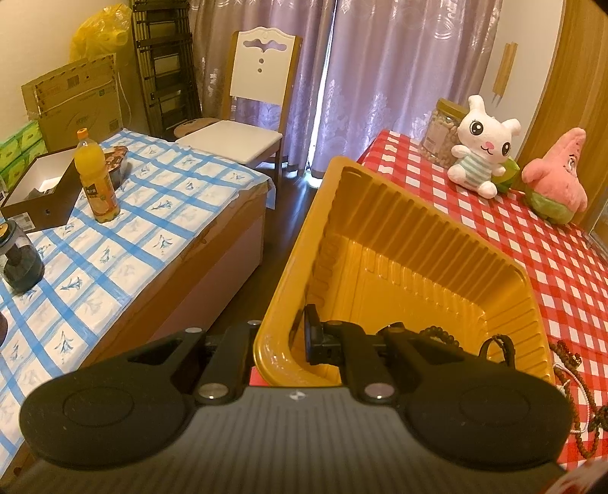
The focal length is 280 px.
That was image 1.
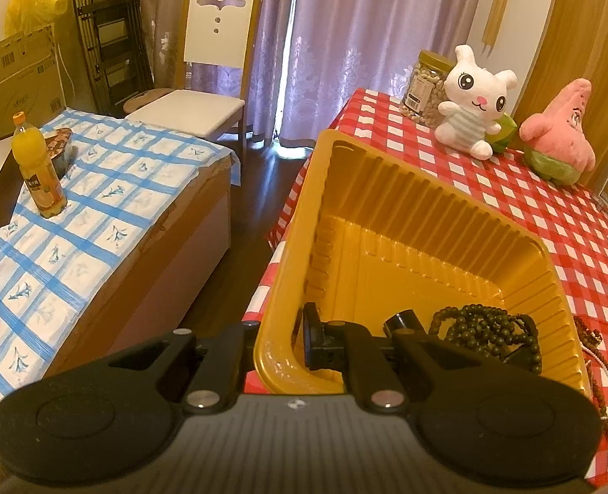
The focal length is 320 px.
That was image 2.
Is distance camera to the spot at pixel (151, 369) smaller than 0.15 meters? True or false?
True

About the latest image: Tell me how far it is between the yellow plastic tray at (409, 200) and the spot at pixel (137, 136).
The distance is about 0.905 meters.

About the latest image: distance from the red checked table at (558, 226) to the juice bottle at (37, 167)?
1.051 meters or so.

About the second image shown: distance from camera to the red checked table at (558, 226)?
Approximately 0.411 meters.

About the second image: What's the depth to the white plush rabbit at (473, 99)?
Estimated at 0.424 meters.

